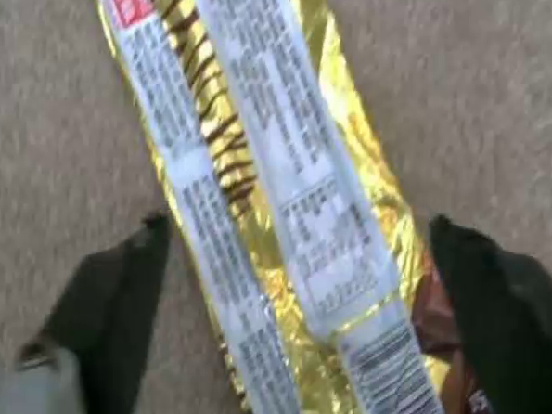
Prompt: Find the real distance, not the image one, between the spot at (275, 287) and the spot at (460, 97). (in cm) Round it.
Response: 9

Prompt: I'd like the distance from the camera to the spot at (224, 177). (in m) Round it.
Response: 0.15

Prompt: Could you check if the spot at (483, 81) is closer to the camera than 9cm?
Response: No

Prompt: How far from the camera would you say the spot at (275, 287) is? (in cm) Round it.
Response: 15

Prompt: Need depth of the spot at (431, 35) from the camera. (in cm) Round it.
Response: 17

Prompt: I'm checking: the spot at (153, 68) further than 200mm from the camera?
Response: No

